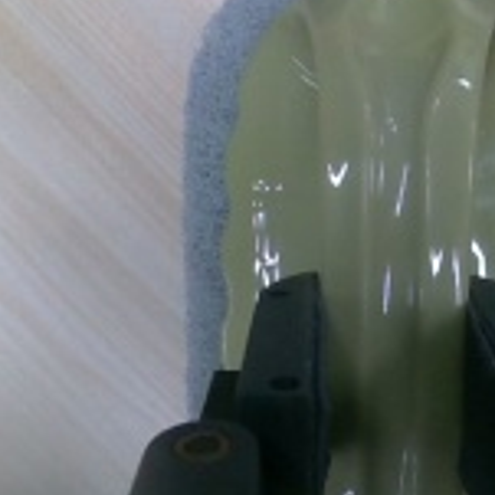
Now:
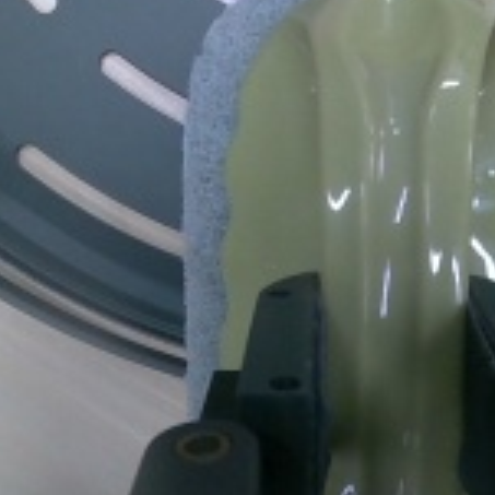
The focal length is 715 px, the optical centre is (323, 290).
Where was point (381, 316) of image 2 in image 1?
moved
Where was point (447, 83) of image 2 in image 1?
moved
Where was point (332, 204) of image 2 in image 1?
moved
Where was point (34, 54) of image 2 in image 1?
out of view
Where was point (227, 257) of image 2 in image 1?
moved
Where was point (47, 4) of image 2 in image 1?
out of view
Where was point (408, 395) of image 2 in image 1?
moved
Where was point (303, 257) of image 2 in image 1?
moved
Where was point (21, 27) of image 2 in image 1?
out of view
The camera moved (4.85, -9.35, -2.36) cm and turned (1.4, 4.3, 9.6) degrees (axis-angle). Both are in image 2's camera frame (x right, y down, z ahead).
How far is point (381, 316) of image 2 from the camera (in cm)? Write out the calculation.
Same point in image 1: it moved, so can't triangulate
Estimated depth ≈ 9.4 cm
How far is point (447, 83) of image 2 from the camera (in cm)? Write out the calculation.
Same point in image 1: it moved, so can't triangulate
Estimated depth ≈ 9.4 cm
